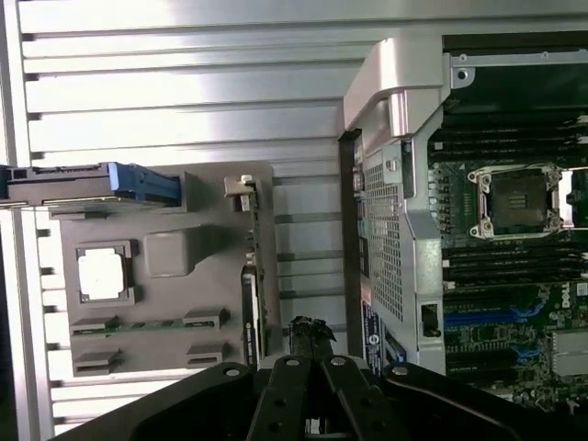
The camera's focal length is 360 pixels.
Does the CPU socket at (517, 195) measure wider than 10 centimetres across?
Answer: no
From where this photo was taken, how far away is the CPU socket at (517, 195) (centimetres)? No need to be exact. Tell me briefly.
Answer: The camera is 36 centimetres from the CPU socket at (517, 195).
